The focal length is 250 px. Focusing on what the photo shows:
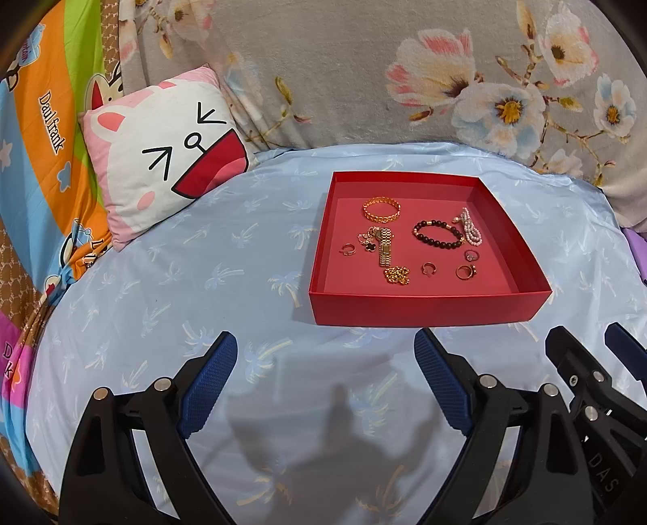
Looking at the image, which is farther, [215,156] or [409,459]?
[215,156]

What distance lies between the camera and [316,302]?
209 millimetres

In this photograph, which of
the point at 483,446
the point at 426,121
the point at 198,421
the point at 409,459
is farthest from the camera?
the point at 426,121

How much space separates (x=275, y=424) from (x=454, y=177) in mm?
404

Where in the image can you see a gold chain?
[396, 276]

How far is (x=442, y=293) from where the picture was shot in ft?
0.813

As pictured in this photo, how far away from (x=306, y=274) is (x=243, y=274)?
7.9 cm

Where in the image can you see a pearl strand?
(471,227)

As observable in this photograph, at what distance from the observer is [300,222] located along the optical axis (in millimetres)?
365

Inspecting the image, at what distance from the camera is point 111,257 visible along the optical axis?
36.0 centimetres

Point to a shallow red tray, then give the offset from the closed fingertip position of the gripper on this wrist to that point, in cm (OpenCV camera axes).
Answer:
(428,309), offset (9.0, 0.6, 6.8)

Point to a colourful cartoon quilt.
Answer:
(44, 141)

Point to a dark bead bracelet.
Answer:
(438, 233)

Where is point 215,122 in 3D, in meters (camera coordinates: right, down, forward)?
(-0.227, -0.295, 0.429)

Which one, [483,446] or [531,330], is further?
[531,330]

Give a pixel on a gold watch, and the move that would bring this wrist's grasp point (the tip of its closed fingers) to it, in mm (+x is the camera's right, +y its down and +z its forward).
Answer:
(384, 246), offset (75, -54, 170)

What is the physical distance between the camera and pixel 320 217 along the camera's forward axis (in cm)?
37.0

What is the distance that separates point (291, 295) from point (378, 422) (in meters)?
0.157

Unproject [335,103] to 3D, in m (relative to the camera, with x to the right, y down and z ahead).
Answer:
(0.025, -0.335, 0.448)

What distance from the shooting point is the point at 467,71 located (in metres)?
0.302

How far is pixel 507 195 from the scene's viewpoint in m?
0.346

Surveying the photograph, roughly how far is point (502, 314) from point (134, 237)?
0.593 meters

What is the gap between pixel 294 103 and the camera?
1.519 ft
